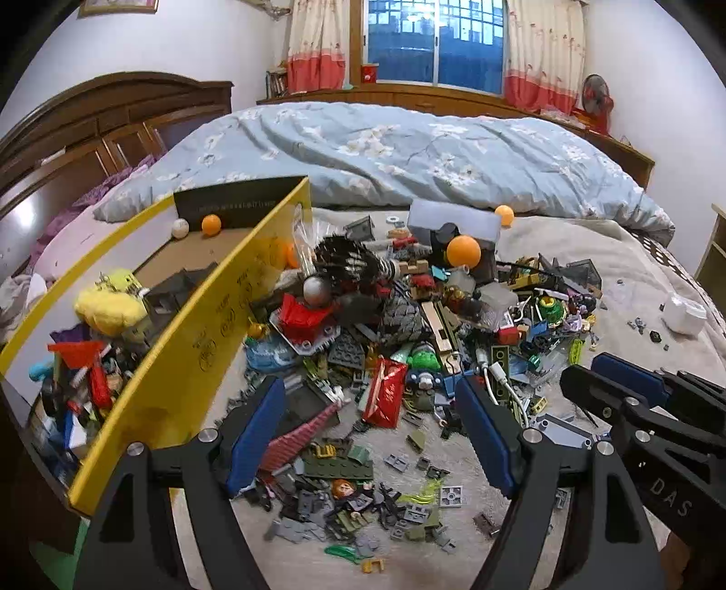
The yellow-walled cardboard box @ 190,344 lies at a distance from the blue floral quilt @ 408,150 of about 0.59 metres.
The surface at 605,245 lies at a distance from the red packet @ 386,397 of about 0.58 metres.
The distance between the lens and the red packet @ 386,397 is 0.21 metres.
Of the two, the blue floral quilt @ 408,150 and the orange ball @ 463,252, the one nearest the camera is the orange ball.
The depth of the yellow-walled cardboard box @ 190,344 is 0.17 metres.
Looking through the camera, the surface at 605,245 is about 0.43 metres away.
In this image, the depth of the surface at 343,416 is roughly 0.20 metres.
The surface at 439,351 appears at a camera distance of 0.23 metres.
